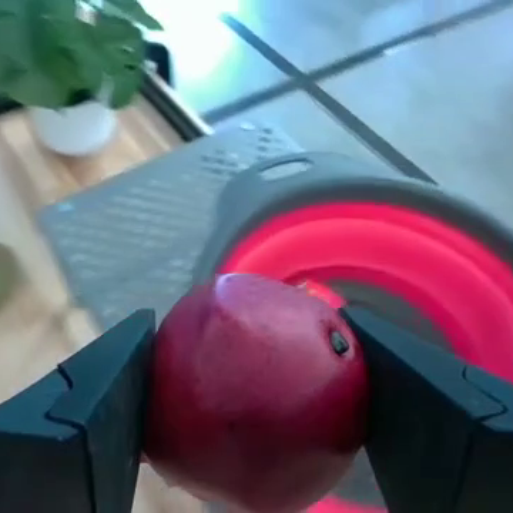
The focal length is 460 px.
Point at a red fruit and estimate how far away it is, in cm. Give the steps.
Pixel: (258, 418)
Edges: (151, 383), (365, 405)
Size in the image = √((365 − 151)² + (405 − 383)²) = 215 px
True size ≈ 4.0 cm
Distance = focal length × true size / size in the image = 460 × 4.0 / 215 = 8.6 cm
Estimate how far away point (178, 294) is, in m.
0.308
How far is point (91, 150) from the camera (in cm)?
55.4
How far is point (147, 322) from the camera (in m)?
0.097
